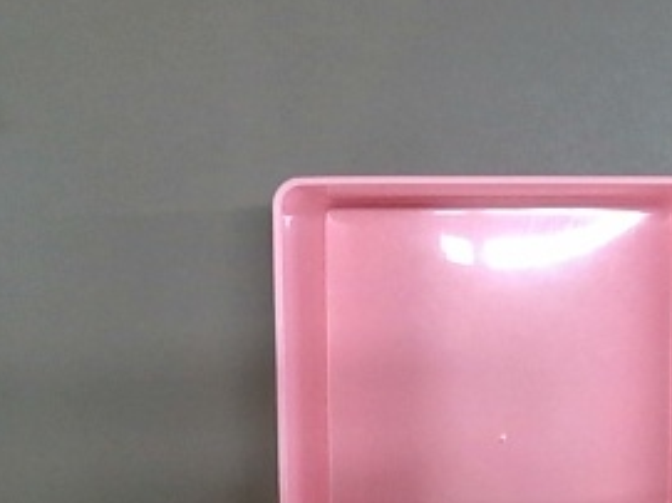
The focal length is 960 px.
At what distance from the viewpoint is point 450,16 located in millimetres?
595

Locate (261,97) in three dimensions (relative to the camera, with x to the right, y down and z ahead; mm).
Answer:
(-44, -95, 615)

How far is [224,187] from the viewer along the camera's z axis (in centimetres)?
62.1

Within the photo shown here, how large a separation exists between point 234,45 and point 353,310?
0.18 meters

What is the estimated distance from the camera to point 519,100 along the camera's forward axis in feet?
1.93

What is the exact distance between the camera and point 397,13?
600 mm

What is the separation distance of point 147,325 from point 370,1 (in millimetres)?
246

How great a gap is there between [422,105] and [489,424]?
0.670ft

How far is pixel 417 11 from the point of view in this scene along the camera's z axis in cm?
59.8

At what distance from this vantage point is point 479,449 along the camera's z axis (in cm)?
59.7

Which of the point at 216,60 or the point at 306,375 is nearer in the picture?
the point at 306,375

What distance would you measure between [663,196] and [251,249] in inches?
10.07

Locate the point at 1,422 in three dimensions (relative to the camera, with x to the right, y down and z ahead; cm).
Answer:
(-20.9, 10.9, 64.8)

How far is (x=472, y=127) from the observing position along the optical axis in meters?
0.59

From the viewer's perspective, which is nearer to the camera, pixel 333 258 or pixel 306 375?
pixel 306 375

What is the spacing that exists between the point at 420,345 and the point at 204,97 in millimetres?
203

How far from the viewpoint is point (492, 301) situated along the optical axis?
593 millimetres

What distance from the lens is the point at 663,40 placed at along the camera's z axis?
0.57 meters

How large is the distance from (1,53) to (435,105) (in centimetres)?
27.0

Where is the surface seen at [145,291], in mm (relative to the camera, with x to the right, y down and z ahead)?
(-117, 26, 631)
